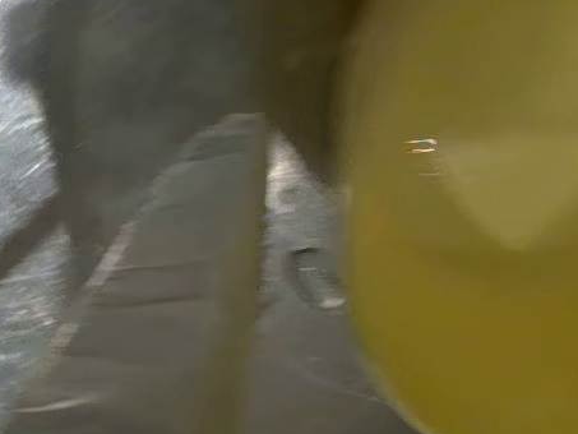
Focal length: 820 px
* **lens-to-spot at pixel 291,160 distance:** 16.9cm
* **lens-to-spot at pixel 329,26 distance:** 16.2cm
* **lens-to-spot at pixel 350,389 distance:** 21.2cm
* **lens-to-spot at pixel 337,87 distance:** 16.6cm
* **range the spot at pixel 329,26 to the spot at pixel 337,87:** 1.2cm
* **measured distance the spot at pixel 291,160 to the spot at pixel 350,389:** 7.2cm
